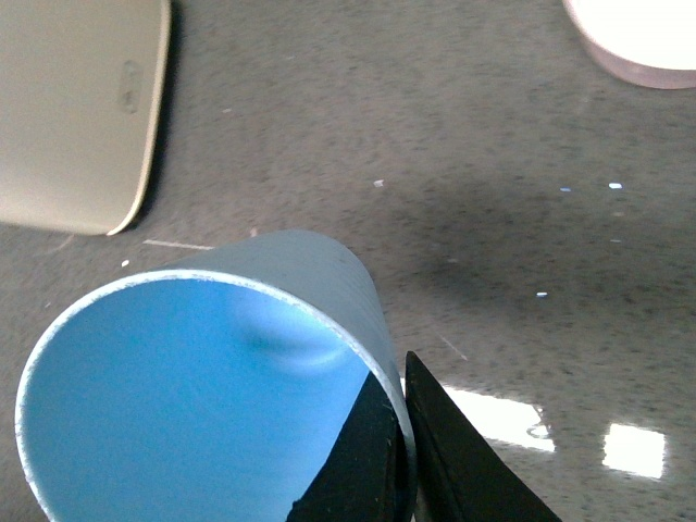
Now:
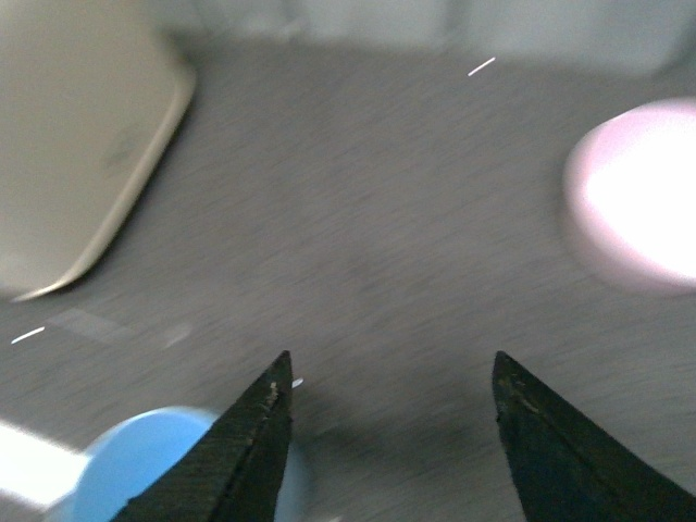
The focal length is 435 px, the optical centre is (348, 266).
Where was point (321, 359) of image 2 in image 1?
hidden
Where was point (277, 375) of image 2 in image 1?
on the gripper
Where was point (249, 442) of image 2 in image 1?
on the gripper
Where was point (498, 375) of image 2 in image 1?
on the gripper
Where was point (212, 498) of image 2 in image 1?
on the gripper
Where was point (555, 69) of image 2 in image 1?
out of view
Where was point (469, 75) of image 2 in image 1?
out of view
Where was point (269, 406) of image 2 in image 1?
on the gripper
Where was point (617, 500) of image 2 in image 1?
on the gripper
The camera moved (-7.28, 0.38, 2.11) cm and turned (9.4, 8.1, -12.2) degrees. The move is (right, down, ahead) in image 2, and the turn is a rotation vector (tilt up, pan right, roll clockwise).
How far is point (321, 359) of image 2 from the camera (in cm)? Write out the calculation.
In image 1: hidden, so can't triangulate
Depth by eye ≈ 27.3 cm
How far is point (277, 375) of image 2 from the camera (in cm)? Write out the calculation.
In image 1: it moves with the camera, so can't triangulate
Depth by eye ≈ 9.0 cm
